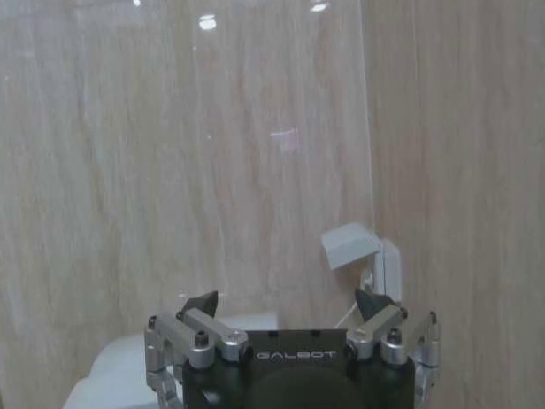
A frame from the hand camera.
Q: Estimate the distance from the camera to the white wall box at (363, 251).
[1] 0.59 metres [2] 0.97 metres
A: 1
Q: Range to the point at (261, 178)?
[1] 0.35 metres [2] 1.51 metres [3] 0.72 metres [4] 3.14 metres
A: 3
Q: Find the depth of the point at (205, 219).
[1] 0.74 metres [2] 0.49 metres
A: 1
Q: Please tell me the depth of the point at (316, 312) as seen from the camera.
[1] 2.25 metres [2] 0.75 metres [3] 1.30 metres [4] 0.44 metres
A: 2
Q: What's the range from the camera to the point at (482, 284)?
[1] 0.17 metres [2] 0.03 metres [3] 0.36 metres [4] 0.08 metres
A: 3
